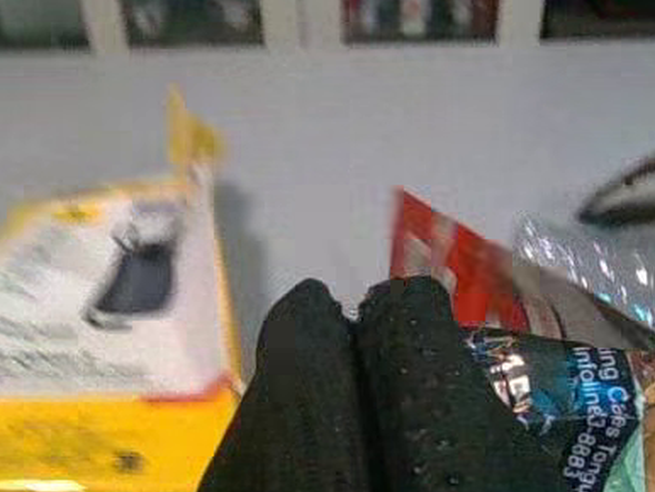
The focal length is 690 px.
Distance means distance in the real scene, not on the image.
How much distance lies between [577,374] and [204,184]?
0.682 feet

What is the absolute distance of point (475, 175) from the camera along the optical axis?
38.1cm

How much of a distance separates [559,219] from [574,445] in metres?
0.246

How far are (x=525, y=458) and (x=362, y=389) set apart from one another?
0.067 feet

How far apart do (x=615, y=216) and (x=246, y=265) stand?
17.4 centimetres

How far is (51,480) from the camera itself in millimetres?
168

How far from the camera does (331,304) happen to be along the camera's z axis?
3.64 inches

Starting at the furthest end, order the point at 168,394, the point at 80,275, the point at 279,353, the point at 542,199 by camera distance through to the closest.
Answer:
the point at 542,199 > the point at 80,275 > the point at 168,394 > the point at 279,353

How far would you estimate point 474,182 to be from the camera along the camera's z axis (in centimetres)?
37.3

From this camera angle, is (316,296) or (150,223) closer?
(316,296)

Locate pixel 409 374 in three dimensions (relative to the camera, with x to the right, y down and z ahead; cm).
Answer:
(0.9, 1.3, 7.2)

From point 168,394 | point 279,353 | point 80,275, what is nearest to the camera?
point 279,353

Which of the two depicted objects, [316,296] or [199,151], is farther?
[199,151]

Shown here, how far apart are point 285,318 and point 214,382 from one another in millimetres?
123

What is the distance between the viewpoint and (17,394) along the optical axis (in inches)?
7.81

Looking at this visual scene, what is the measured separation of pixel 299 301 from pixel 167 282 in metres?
0.173

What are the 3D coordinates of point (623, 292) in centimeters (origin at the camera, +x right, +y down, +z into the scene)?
(8.5, 1.4, 20.3)

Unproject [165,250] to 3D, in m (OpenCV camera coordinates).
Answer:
(-0.065, 0.002, 0.275)

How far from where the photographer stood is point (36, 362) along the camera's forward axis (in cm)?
21.3

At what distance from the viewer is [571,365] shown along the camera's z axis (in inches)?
4.27

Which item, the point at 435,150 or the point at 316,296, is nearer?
the point at 316,296

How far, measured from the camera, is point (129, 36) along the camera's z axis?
3.778 ft

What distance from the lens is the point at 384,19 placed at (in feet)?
3.686
